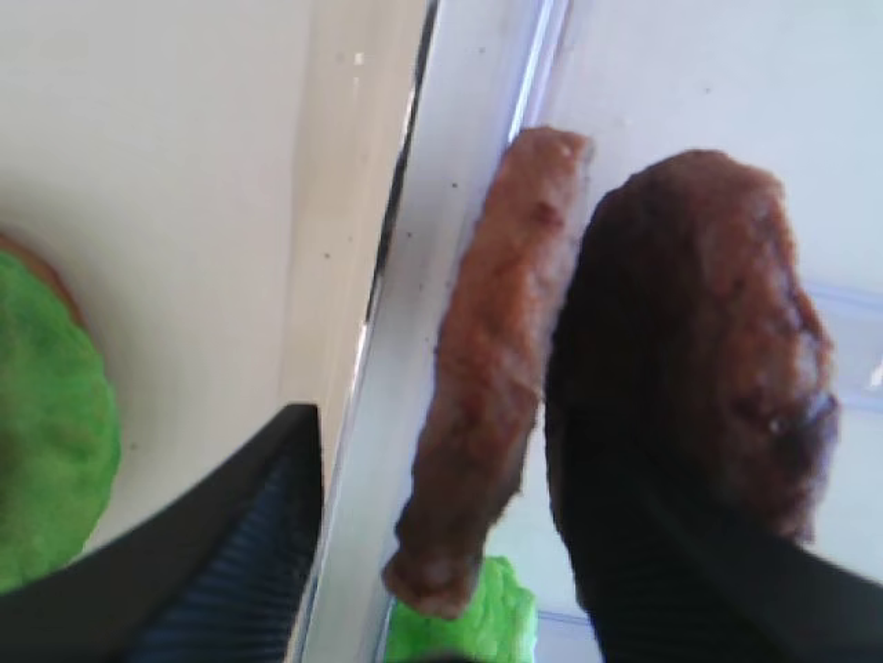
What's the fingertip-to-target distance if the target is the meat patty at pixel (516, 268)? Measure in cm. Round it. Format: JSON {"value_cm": 4}
